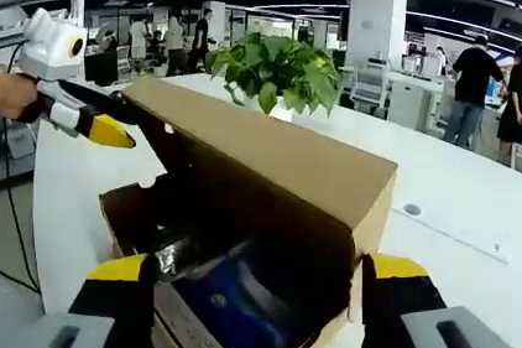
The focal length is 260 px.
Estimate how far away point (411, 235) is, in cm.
37.2
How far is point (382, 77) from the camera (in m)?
2.888
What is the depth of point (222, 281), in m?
0.216
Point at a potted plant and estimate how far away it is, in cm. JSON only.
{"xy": [280, 68], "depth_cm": 64.2}
